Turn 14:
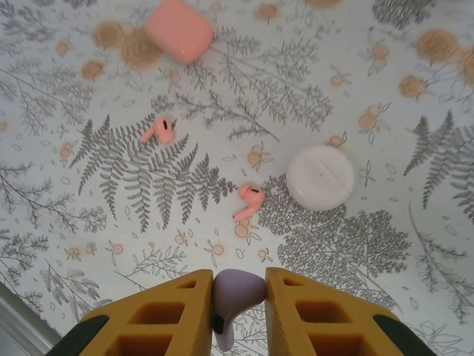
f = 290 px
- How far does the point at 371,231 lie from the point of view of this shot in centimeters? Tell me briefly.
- Around 22.0 cm.
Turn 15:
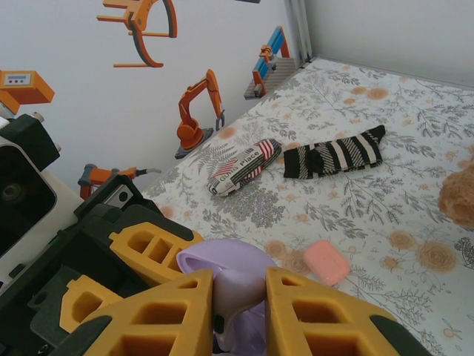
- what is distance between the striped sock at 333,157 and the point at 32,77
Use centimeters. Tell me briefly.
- About 54.2 cm, straight-line.
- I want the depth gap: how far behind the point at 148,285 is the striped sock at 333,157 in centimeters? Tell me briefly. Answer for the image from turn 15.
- About 34.9 cm further away.
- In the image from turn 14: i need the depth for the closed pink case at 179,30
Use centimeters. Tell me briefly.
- Roughly 25.0 cm.
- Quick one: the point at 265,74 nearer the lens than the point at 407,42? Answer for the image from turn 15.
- no
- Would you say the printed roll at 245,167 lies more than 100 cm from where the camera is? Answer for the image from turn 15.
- no
